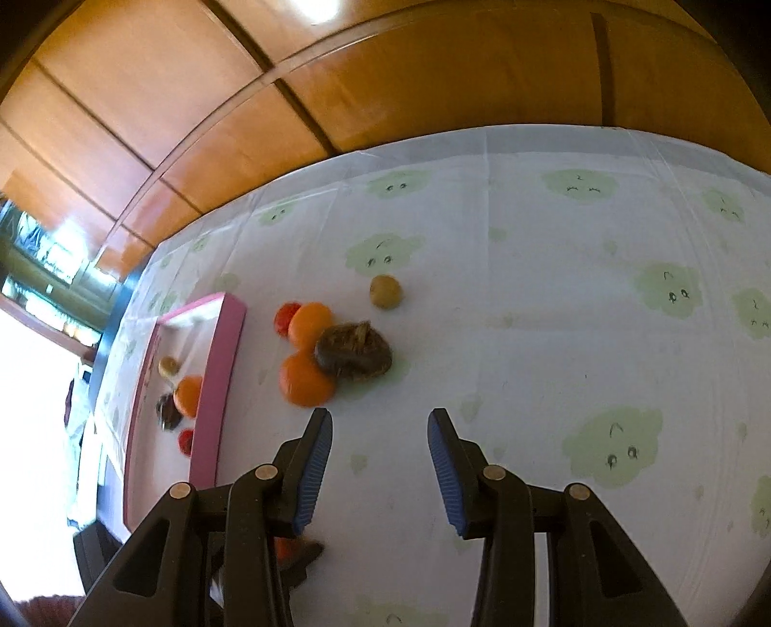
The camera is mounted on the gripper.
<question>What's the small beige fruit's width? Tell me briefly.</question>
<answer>Somewhere near 2.4 cm.</answer>
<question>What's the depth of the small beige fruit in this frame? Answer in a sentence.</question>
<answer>The camera is 20.5 cm from the small beige fruit.</answer>
